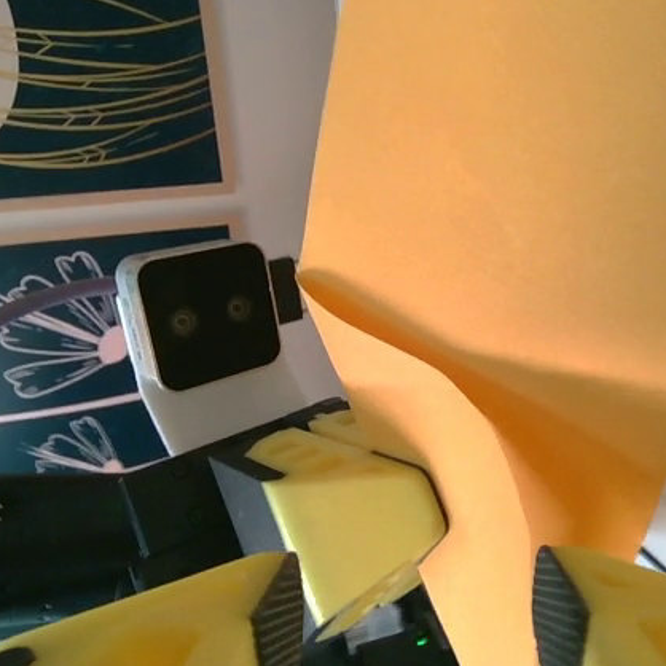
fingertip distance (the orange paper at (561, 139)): 7.6 centimetres.
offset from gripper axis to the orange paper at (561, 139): Right 2.5 centimetres and up 5.6 centimetres.
